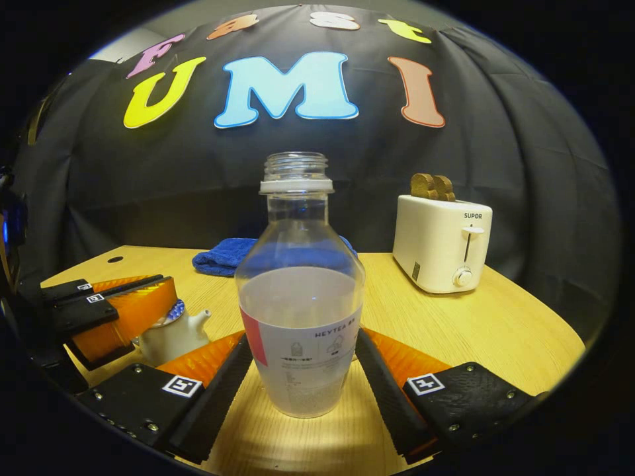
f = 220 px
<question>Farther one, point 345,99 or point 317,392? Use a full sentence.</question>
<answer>Checking point 345,99 against point 317,392, the farther from the camera turns out to be point 345,99.</answer>
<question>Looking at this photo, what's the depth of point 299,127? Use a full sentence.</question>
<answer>The distance from the camera to point 299,127 comes out to 405 millimetres.</answer>
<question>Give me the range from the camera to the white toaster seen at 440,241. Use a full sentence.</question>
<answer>From the lens, the white toaster seen at 440,241 is about 252 millimetres away.</answer>
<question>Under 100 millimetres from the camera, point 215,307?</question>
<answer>no</answer>
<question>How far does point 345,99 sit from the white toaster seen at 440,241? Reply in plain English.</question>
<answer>Straight-line distance, the white toaster seen at 440,241 to point 345,99: 408 millimetres.</answer>
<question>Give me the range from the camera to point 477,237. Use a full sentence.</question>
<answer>From where the picture was taken, point 477,237 is about 233 millimetres away.</answer>
